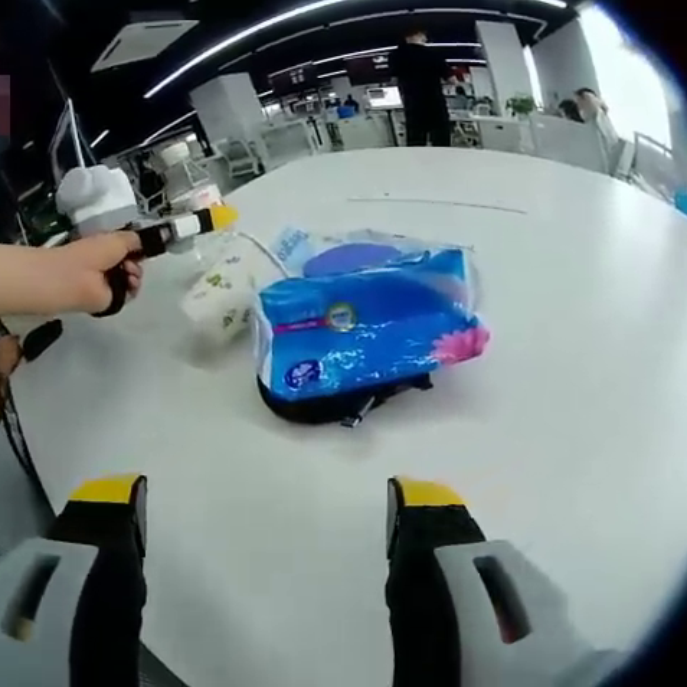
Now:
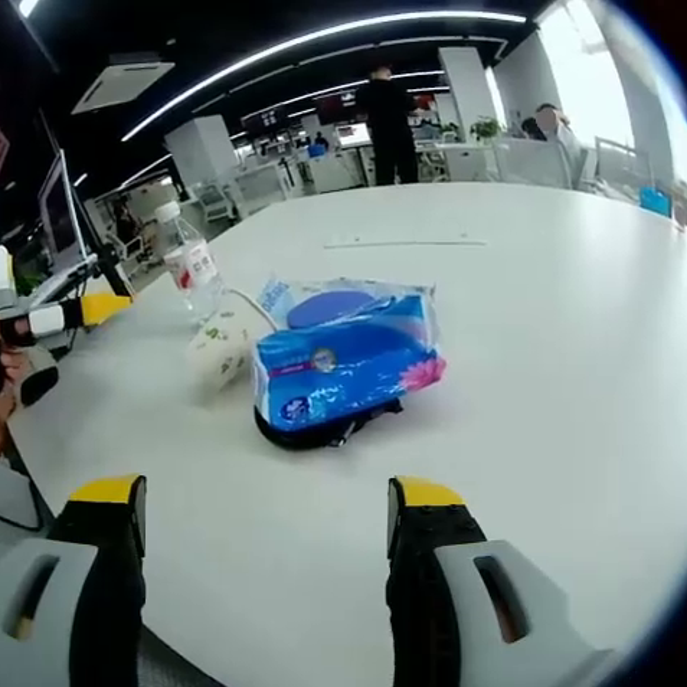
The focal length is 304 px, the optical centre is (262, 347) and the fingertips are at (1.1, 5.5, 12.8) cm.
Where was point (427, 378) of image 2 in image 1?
[465, 350]
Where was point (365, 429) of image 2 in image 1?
[385, 407]
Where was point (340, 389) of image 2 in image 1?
[359, 354]
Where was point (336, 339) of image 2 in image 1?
[357, 292]
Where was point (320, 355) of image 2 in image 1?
[338, 310]
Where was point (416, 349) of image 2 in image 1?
[453, 315]
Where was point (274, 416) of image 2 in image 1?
[277, 383]
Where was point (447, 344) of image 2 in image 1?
[490, 313]
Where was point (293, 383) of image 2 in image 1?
[302, 343]
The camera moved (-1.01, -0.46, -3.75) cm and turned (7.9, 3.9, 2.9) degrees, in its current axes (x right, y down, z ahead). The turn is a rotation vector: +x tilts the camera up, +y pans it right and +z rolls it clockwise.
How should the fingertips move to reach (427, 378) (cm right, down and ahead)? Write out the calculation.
In image 1: (465, 350)
Lens distortion: too large to triangulate
Depth by eye ≈ 18.0 cm
Right of the camera ≈ 10.9 cm
Down from the camera ≈ 2.1 cm
From the fingertips = (right, down, depth) − fingertips = (10.9, 2.1, 18.0) − (1.1, 5.5, 12.8) = (9.8, -3.4, 5.2) cm
Between the fingers? no
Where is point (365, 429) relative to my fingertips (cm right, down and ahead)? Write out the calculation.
In image 1: (385, 407)
Lens distortion: too large to triangulate
Depth by eye ≈ 20.7 cm
Right of the camera ≈ 7.5 cm
Down from the camera ≈ 6.0 cm
From the fingertips = (right, down, depth) − fingertips = (7.5, 6.0, 20.7) − (1.1, 5.5, 12.8) = (6.4, 0.5, 7.9) cm
Between the fingers? no
